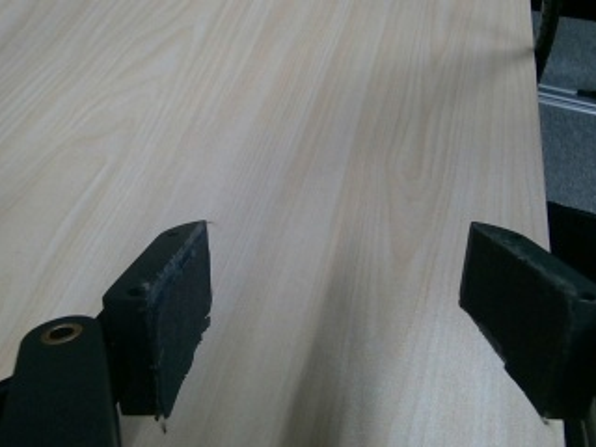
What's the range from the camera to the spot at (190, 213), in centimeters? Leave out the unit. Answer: 19.9
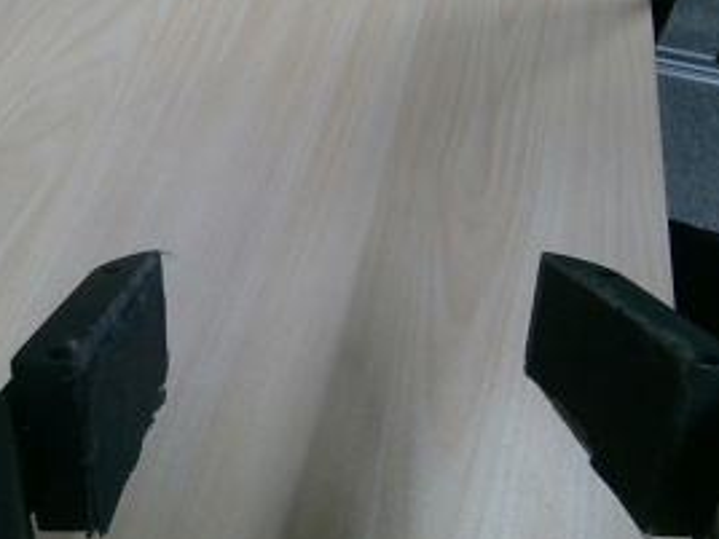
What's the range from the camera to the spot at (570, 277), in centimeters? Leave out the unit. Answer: 9.5
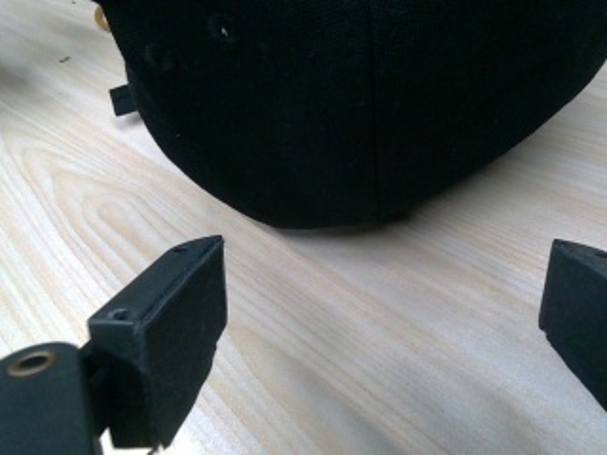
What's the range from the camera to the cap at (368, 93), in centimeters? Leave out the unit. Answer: 10.8
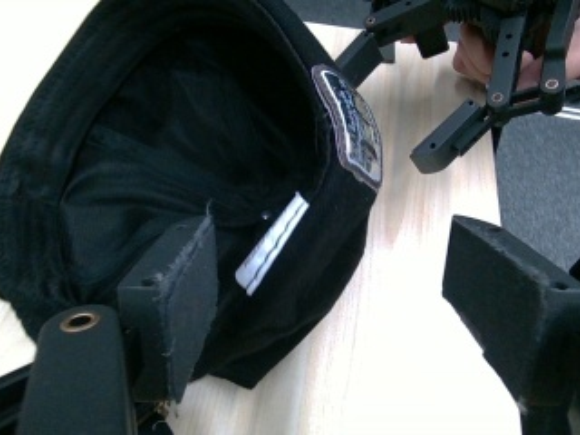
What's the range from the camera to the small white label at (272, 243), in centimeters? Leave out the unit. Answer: 12.5
